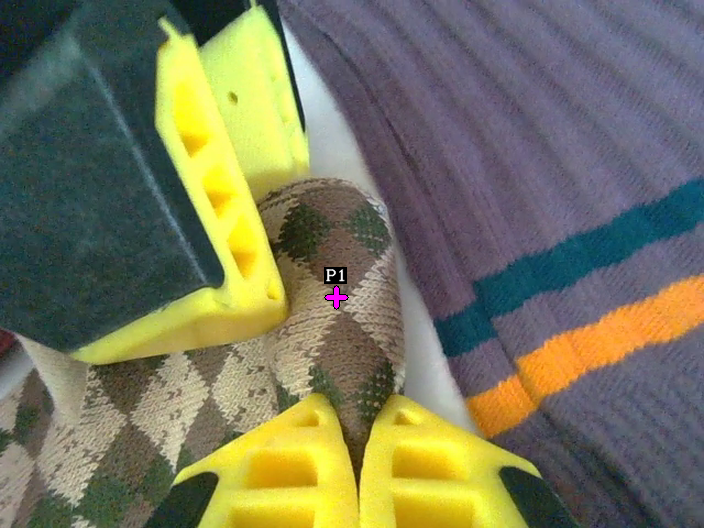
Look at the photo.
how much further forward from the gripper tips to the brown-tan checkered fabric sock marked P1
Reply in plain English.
Approximately 1.0 centimeters.
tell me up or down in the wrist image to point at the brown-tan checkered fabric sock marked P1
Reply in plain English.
I'd say up.
